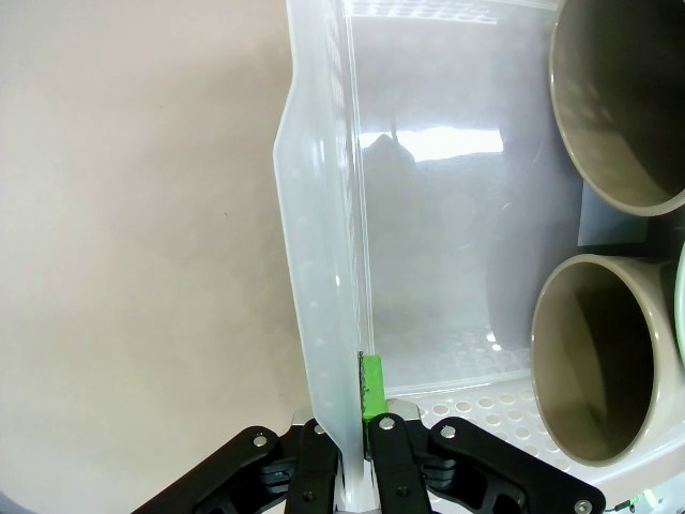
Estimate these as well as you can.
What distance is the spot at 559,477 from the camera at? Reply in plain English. The spot at 559,477 sits about 6.9 centimetres away.
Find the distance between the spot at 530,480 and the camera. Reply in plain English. 7.1 centimetres, roughly.
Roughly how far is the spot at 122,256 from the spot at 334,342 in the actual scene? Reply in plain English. About 12.1 centimetres.
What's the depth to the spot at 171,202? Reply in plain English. It's roughly 15.4 centimetres from the lens.
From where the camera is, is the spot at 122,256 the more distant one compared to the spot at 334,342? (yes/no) yes
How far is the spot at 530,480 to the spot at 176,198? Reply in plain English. Somewhere around 15.9 centimetres.
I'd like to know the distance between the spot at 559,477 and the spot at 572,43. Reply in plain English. Around 17.6 centimetres, point to point.
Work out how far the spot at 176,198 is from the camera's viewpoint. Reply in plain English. Roughly 15.4 centimetres from the viewpoint.
